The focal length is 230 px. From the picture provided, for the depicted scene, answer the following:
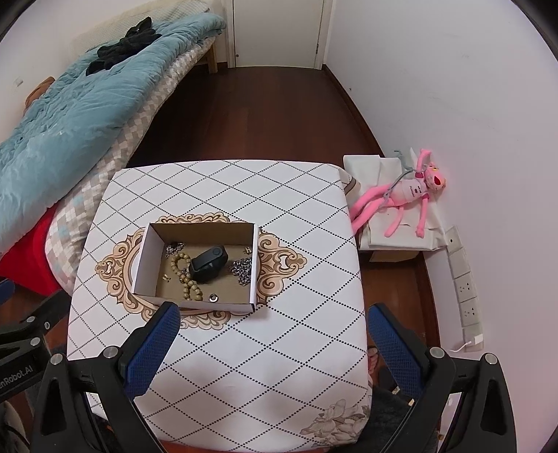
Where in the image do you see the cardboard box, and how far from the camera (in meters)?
(198, 302), 0.268 meters

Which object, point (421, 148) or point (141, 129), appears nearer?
point (141, 129)

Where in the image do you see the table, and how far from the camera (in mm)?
[275, 375], 281 mm

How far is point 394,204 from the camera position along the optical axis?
0.78 metres

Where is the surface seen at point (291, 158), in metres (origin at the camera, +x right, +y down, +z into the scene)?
(0.067, -0.357, 1.147)

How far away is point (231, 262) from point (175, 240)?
0.11 m

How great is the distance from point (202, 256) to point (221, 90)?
1677 mm

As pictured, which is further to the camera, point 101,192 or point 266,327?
point 101,192

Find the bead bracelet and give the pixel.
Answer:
(187, 280)

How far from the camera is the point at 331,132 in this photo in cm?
129.8

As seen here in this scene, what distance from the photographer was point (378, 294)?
794 mm

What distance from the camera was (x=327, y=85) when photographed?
167.7cm

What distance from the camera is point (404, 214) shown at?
764 mm

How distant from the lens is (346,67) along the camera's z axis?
4.506 ft

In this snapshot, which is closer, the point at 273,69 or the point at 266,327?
the point at 266,327

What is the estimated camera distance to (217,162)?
48.2 centimetres

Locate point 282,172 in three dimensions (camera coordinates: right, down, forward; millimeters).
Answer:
(7, -116, 476)

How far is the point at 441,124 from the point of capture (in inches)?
24.04

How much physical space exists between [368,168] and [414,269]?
477mm

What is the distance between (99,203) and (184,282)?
1.187 ft
